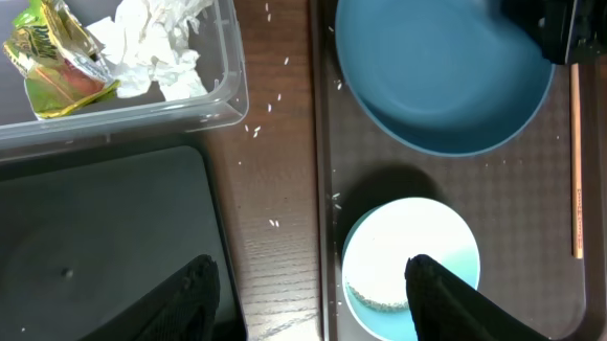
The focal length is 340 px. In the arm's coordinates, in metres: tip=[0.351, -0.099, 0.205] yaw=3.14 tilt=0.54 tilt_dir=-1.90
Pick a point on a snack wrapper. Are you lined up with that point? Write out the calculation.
Snack wrapper: at (50, 48)
Going straight down, the gripper lands at: (265, 201)
Error right in the image ≈ -0.162 m
Error up in the image ≈ 0.118 m
Image right, in the arm's axes = (cos(yaw), sin(yaw)) = (cos(3.14), sin(3.14)) = (-1.000, 0.002)
Image up, in the arm's axes = (-sin(yaw), cos(yaw)) = (-0.002, -1.000)
Move = error right × image right + error up × image up = -0.162 × (-1.000, 0.002) + 0.118 × (-0.002, -1.000) = (0.162, -0.118) m
Target = tip + move = (0.351, -0.099) + (0.162, -0.118) = (0.513, -0.217) m
Length of the move = √(0.162² + (-0.118)²) = 0.200 m
Lined up (within 0.02 m)? 0.200 ≥ 0.02, so no
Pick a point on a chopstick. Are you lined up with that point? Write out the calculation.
Chopstick: at (576, 124)
Going straight down, the gripper lands at: (265, 201)
Error right in the image ≈ 0.325 m
Error up in the image ≈ 0.079 m
Image right, in the arm's axes = (cos(yaw), sin(yaw)) = (cos(3.14), sin(3.14)) = (-1.000, 0.002)
Image up, in the arm's axes = (-sin(yaw), cos(yaw)) = (-0.002, -1.000)
Move = error right × image right + error up × image up = 0.325 × (-1.000, 0.002) + 0.079 × (-0.002, -1.000) = (-0.325, -0.078) m
Target = tip + move = (0.351, -0.099) + (-0.325, -0.078) = (0.026, -0.177) m
Length of the move = √((-0.325)² + (-0.078)²) = 0.334 m
Lined up (within 0.02 m)? 0.334 ≥ 0.02, so no
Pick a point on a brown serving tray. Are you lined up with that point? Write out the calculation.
Brown serving tray: at (503, 187)
Going straight down, the gripper lands at: (265, 201)
Error right in the image ≈ 0.240 m
Error up in the image ≈ 0.011 m
Image right, in the arm's axes = (cos(yaw), sin(yaw)) = (cos(3.14), sin(3.14)) = (-1.000, 0.002)
Image up, in the arm's axes = (-sin(yaw), cos(yaw)) = (-0.002, -1.000)
Move = error right × image right + error up × image up = 0.240 × (-1.000, 0.002) + 0.011 × (-0.002, -1.000) = (-0.240, -0.011) m
Target = tip + move = (0.351, -0.099) + (-0.240, -0.011) = (0.111, -0.110) m
Length of the move = √((-0.240)² + (-0.011)²) = 0.240 m
Lined up (within 0.02 m)? 0.240 ≥ 0.02, so no
